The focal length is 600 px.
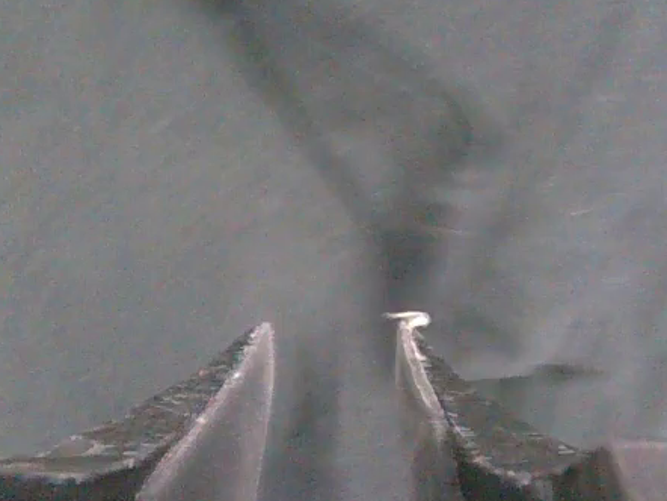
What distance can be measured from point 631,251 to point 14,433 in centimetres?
22.7

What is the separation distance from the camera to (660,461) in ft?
0.106

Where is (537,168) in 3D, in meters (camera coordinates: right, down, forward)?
(0.073, -0.029, 0.210)

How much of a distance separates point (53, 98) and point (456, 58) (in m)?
0.125

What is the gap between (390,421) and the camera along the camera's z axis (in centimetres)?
21.4

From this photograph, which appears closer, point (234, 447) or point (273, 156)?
point (234, 447)

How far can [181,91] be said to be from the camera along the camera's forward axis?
180 millimetres

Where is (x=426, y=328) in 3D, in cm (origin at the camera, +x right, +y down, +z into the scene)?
(3.3, 2.8, 21.0)

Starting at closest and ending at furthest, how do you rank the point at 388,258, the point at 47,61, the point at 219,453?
the point at 219,453 < the point at 47,61 < the point at 388,258

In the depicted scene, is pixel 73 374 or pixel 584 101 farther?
pixel 584 101

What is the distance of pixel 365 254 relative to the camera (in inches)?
7.92

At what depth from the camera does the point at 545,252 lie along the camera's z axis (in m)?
0.217

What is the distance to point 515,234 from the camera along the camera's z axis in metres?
0.213

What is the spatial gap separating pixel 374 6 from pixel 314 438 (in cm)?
14.6

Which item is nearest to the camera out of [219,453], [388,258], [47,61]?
[219,453]

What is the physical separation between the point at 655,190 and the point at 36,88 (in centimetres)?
21.6

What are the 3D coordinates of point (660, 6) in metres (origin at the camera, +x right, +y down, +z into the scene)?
(0.118, -0.088, 0.211)

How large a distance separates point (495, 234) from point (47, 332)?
152 millimetres

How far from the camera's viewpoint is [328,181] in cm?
19.4

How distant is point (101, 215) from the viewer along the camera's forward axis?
7.19 inches

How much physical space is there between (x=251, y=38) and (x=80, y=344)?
10.9 centimetres

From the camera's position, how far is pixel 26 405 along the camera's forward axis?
188 millimetres
